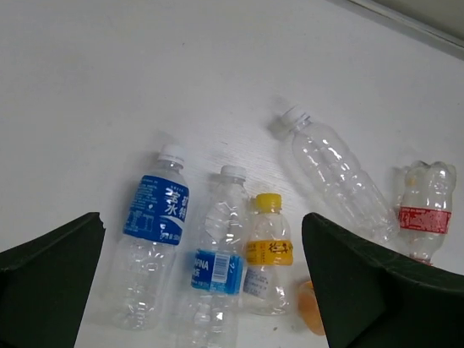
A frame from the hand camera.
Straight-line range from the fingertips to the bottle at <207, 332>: 31.1cm.
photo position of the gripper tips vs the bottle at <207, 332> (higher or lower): Higher.
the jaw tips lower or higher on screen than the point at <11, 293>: Higher.
